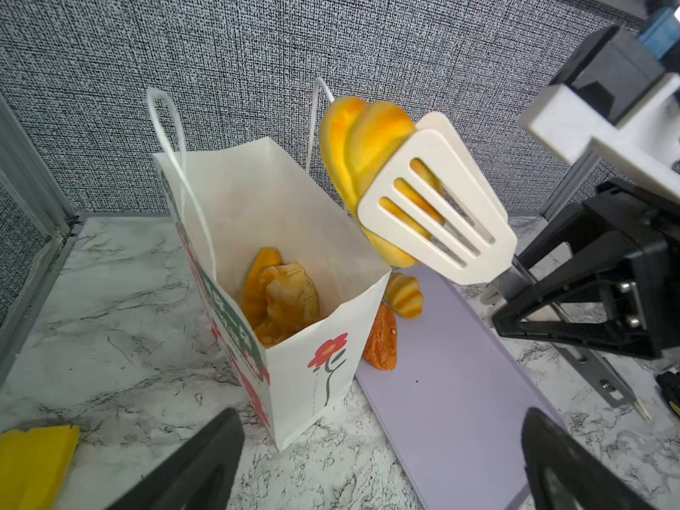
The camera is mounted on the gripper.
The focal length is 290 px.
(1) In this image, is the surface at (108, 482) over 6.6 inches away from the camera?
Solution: yes
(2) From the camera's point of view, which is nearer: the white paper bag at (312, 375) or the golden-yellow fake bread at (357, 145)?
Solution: the golden-yellow fake bread
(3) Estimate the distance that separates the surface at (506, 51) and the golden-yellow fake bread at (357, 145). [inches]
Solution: 23.4 inches
